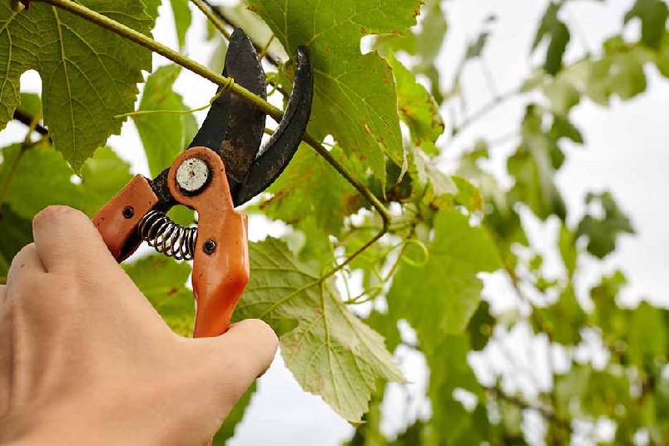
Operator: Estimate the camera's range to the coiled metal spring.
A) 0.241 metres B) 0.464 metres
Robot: B) 0.464 metres
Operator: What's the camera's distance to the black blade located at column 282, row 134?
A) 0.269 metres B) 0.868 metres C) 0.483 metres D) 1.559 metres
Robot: C) 0.483 metres
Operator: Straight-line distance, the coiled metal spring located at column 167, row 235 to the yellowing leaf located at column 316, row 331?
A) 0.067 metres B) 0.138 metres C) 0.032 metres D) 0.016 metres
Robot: B) 0.138 metres
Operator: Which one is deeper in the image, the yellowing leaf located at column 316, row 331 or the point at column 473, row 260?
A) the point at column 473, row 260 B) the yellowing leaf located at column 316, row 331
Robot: A) the point at column 473, row 260
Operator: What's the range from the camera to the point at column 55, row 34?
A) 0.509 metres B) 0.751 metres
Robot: A) 0.509 metres
